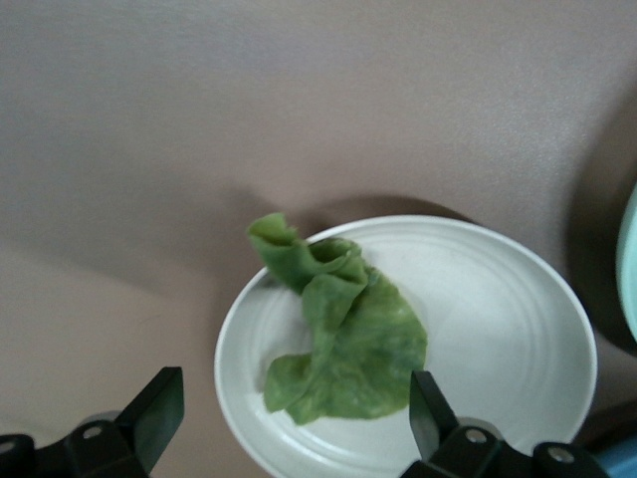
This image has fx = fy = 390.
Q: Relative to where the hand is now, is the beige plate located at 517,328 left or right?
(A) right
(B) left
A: A
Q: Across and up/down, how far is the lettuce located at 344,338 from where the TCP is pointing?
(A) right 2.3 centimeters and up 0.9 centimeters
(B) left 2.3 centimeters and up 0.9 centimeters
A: A
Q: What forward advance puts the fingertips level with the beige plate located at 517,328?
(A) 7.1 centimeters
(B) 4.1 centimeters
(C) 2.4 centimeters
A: B
